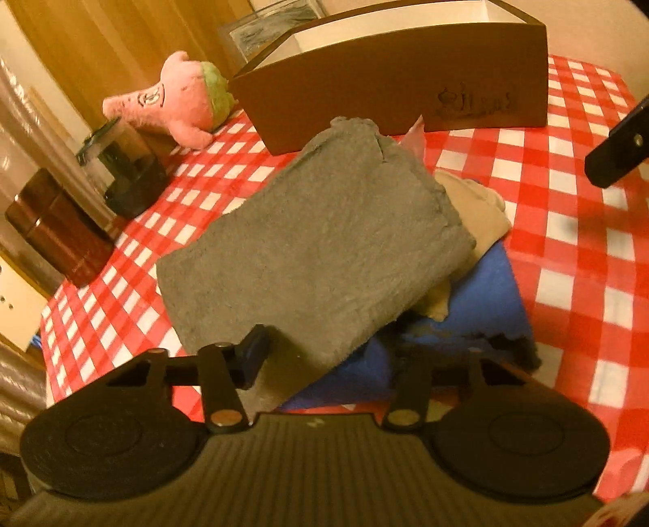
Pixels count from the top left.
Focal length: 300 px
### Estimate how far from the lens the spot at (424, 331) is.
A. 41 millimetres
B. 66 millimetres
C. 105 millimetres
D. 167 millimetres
D

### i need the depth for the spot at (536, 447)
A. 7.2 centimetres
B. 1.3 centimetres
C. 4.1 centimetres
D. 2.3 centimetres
C

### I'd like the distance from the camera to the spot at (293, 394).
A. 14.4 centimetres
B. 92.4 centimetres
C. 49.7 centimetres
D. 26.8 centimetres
A

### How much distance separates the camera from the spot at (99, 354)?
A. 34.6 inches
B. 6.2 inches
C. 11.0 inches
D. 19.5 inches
C

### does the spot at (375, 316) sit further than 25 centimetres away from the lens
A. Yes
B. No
B

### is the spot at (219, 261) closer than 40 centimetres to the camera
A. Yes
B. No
A

